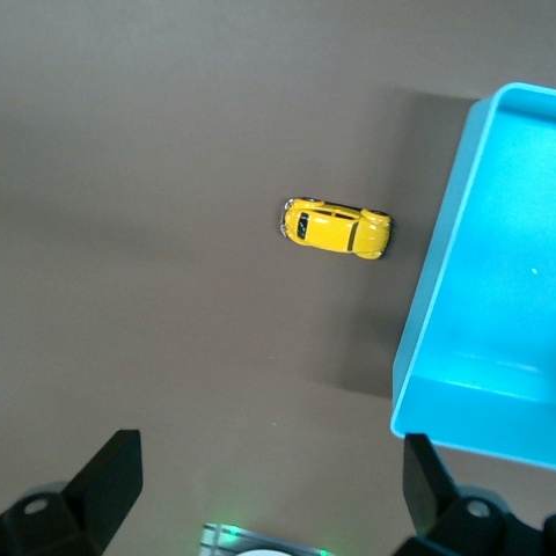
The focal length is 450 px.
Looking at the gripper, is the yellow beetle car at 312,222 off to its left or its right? Right.
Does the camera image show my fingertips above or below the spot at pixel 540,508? Above.
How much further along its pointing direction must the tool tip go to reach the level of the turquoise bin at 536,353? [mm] 324 millimeters.
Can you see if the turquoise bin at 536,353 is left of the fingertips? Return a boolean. False
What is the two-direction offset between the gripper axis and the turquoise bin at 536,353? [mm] 270 millimeters to the right, 61 millimeters down.
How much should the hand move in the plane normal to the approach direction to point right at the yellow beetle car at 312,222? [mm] 19 millimeters to the right, 83 millimeters up.
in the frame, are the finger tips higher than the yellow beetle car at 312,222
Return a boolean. False.
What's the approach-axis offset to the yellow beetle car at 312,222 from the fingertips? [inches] 11.0 inches.
